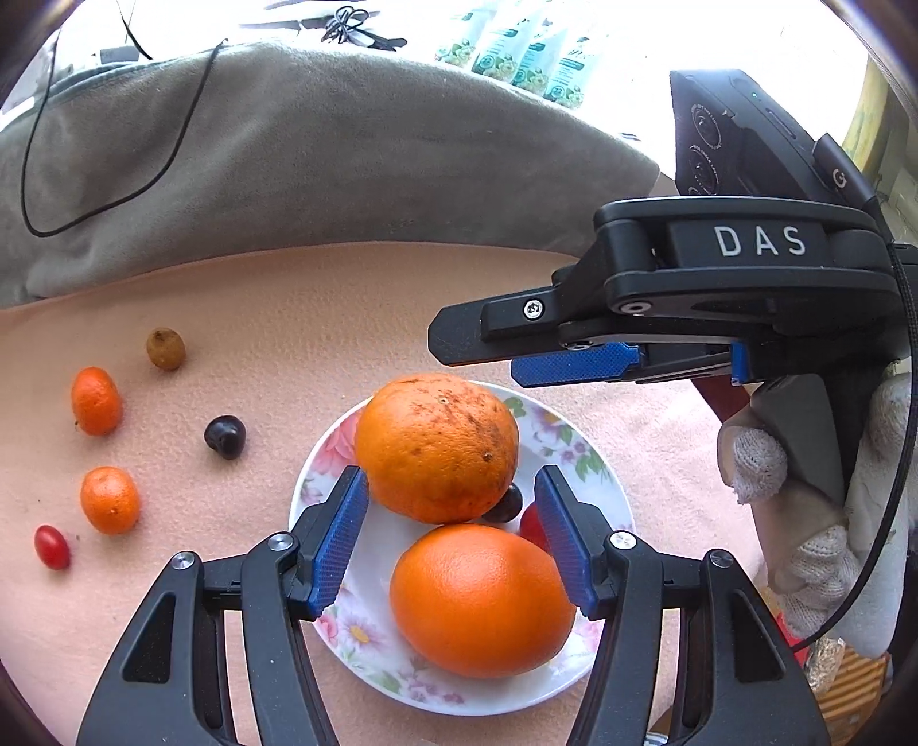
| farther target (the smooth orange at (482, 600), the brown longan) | the brown longan |
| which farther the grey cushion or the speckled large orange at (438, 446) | the grey cushion |
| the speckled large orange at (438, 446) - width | 2.8 in |
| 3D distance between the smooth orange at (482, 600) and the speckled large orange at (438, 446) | 2.3 in |
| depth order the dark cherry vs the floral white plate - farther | the floral white plate |
